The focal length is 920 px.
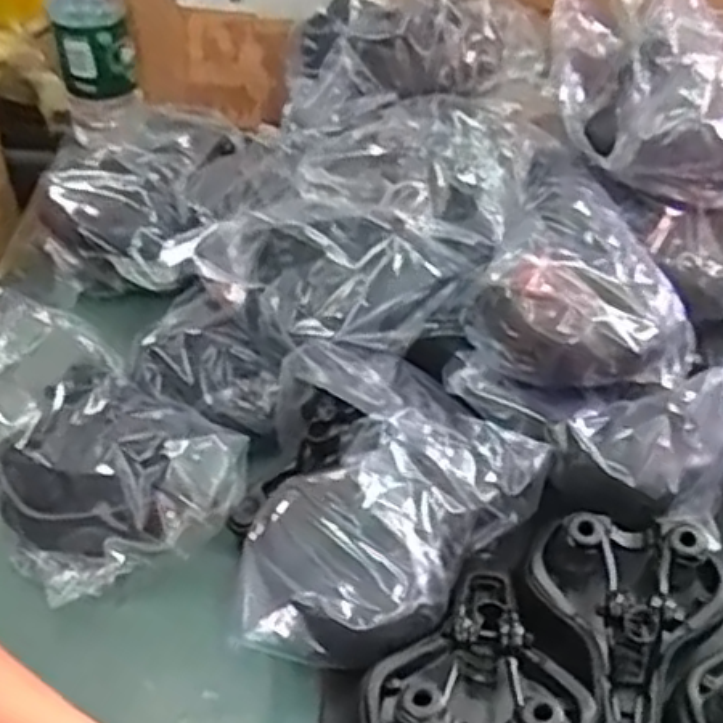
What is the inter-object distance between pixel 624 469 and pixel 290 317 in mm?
344

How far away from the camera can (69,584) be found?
0.857m

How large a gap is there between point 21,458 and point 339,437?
0.281 meters

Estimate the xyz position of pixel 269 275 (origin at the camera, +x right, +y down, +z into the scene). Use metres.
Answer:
(-0.086, -0.078, 0.942)

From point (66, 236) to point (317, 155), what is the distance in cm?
31.3

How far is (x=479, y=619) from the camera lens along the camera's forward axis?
70.1 cm

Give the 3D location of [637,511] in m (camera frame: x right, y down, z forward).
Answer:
(0.249, 0.136, 0.802)

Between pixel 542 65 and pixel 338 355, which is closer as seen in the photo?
pixel 338 355

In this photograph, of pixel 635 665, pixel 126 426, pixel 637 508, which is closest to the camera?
pixel 635 665

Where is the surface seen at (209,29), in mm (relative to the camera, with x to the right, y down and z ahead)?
(-195, -435, 1359)

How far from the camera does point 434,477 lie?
2.574 ft

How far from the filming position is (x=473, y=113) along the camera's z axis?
1.017m

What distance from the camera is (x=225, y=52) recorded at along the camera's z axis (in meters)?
1.373

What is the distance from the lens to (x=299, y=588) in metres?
0.729

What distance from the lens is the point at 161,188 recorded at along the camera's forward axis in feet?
3.775

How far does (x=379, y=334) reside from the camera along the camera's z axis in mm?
877

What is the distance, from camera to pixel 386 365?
907 millimetres

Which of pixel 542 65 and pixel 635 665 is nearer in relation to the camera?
pixel 635 665

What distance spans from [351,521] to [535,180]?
0.399 meters

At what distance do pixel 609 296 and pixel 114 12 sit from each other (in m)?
0.799

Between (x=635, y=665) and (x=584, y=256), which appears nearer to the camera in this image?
(x=635, y=665)

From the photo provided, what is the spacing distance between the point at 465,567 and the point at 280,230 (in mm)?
367

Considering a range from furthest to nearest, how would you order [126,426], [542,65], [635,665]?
1. [542,65]
2. [126,426]
3. [635,665]
